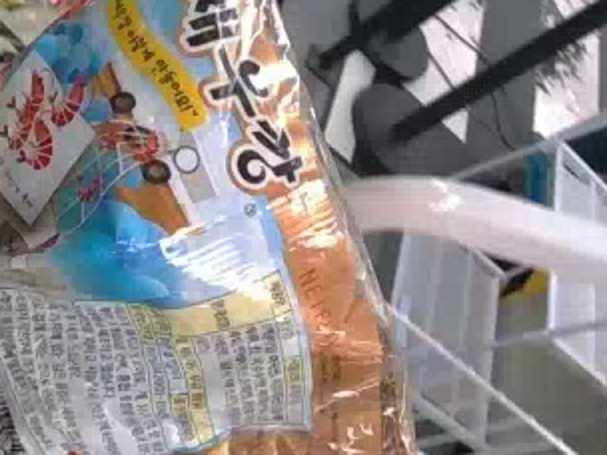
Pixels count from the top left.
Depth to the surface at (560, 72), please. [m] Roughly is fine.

3.2

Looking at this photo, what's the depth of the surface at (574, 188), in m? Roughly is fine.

1.8

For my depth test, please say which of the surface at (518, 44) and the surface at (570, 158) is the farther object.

surface at (518, 44)

